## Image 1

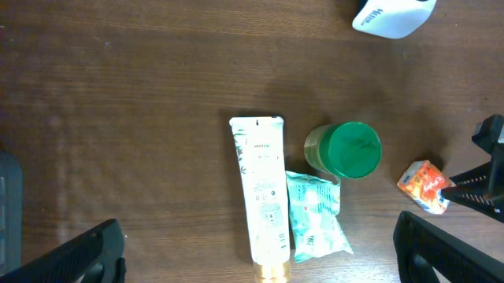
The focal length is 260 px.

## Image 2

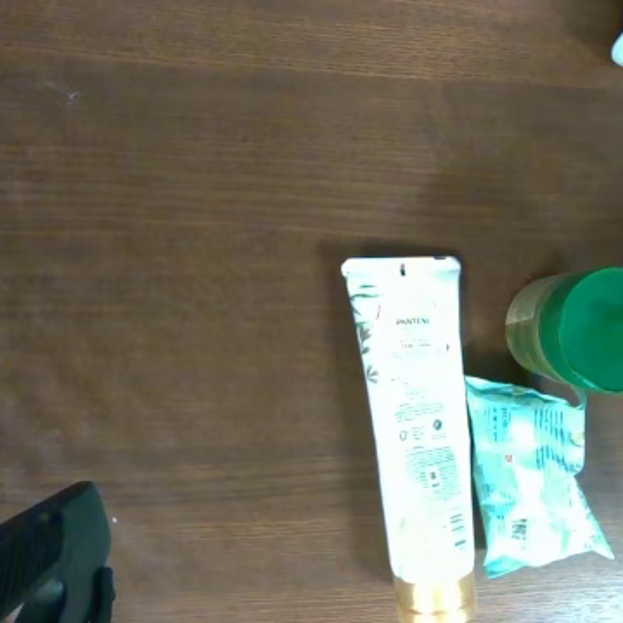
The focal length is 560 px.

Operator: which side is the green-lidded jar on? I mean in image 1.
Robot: Right.
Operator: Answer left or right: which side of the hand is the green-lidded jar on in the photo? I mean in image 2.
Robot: Right.
